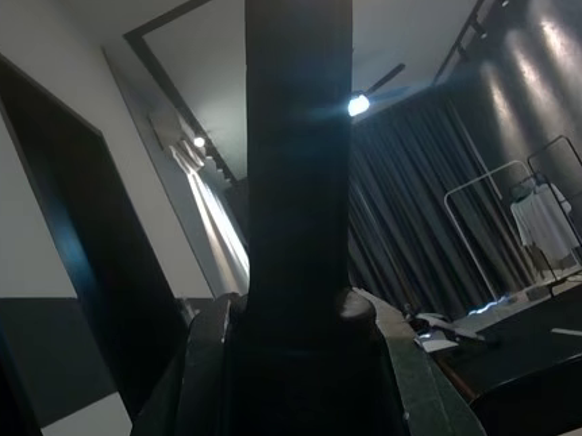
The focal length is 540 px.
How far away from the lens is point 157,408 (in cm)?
7.1

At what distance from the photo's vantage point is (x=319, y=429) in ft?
0.26

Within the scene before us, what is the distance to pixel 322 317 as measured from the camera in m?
0.08

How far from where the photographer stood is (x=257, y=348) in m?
0.08

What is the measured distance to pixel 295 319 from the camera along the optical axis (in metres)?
0.08

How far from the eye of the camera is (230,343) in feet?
0.27

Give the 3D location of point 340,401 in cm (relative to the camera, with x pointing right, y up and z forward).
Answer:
(0.7, -2.8, 7.9)

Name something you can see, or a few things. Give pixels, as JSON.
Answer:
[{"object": "upright black handle", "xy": [299, 111]}]

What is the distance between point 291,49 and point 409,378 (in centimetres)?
4.9

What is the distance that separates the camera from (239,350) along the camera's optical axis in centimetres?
8.1

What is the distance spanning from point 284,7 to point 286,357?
51 mm

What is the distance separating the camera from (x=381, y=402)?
0.253ft

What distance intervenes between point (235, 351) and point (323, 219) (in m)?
0.02

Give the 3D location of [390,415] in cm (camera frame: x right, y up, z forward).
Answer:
(1.4, -2.7, 7.3)
